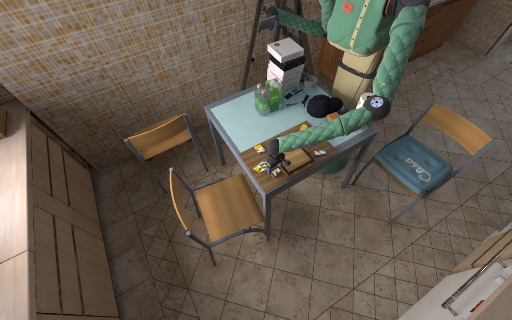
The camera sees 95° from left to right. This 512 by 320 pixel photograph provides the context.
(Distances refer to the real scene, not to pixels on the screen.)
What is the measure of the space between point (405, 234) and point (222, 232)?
60.28 inches

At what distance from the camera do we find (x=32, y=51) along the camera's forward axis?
152.1 cm

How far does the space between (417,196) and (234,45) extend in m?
2.00

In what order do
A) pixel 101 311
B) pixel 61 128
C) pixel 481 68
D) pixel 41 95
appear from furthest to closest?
pixel 481 68 > pixel 61 128 > pixel 41 95 > pixel 101 311

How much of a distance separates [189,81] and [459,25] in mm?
3697

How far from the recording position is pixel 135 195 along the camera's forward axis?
2.28 m

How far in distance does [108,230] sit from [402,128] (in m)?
3.16

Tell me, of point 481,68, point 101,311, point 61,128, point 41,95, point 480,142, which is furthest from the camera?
point 481,68

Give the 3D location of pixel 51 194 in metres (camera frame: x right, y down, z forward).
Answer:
(-1.331, 0.225, 1.526)

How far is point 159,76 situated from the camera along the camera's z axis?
2.07 m

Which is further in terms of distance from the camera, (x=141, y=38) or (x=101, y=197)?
(x=101, y=197)

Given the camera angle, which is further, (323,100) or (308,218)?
(308,218)

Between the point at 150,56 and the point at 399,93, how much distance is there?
2870 mm

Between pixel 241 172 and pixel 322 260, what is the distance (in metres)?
1.08

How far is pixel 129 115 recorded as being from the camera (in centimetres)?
218.3

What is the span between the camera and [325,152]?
1.47 meters

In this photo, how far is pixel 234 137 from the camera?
1.60 meters

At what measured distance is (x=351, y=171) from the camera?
1.97 meters

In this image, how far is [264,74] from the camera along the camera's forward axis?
268.9 cm

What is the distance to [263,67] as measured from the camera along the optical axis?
2609 millimetres

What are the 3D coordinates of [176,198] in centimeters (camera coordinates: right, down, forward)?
(-47.5, 23.0, 140.1)

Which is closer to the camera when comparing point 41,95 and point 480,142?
point 480,142

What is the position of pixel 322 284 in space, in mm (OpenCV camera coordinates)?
(503, 942, 1773)
